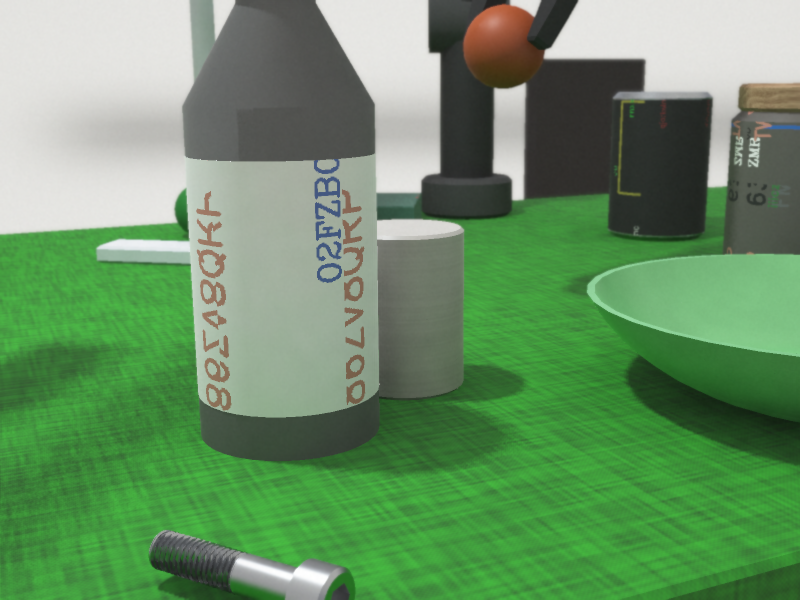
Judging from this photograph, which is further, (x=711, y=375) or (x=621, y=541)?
(x=711, y=375)

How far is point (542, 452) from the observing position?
31.7 centimetres

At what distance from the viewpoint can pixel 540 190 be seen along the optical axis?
8.171ft

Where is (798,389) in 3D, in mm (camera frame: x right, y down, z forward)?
(125, 28, 301)

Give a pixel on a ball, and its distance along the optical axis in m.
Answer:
(502,47), 0.484 m

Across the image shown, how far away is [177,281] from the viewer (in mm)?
596

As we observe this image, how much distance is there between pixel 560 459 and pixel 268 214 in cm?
12.2

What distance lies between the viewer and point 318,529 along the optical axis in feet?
0.87

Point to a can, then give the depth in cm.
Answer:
[659,165], 70.9 cm

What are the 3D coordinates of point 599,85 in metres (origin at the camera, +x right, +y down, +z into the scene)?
(0.519, -0.558, 2.500)

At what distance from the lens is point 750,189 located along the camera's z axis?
524 millimetres

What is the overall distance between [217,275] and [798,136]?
1.119ft

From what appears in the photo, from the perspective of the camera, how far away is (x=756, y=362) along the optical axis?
300mm

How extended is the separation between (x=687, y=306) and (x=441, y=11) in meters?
0.46

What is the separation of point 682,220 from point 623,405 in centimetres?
39.1

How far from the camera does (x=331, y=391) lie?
1.021 feet

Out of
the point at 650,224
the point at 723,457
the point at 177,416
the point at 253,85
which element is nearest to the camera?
the point at 253,85

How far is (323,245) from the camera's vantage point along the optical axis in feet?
0.98

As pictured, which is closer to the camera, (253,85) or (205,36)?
(253,85)
